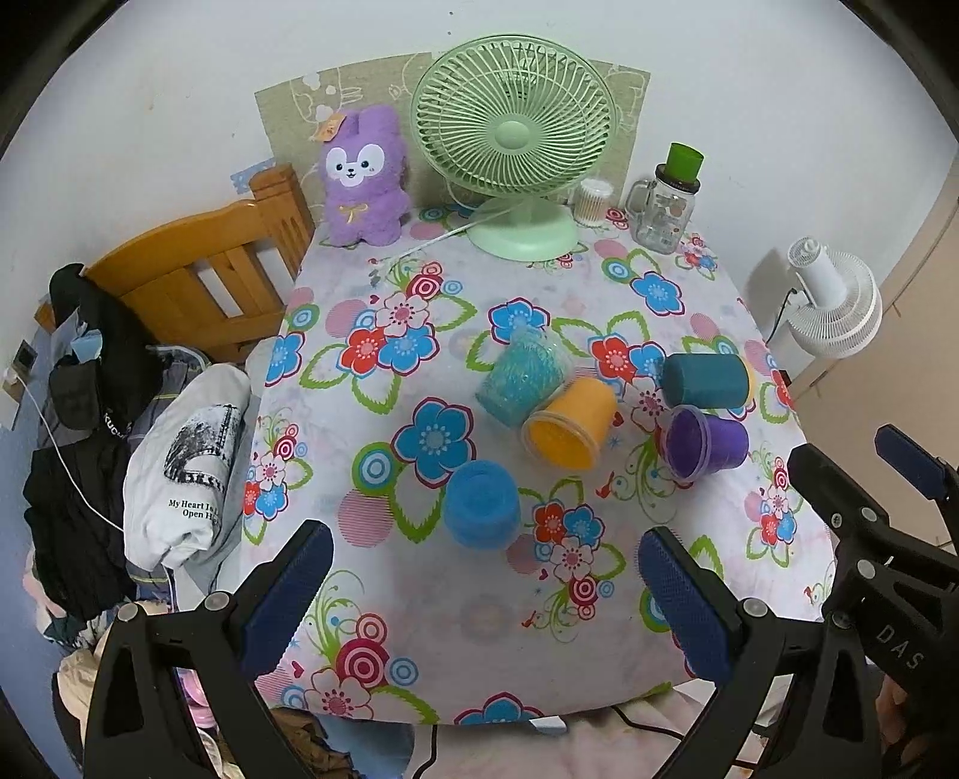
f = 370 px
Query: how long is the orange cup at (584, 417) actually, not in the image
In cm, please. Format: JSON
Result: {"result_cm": 9.0}
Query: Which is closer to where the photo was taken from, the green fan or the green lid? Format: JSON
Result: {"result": "green fan"}
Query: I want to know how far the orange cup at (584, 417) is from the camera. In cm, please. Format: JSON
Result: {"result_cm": 30.9}
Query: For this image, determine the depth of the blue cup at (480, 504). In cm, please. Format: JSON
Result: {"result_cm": 26.4}
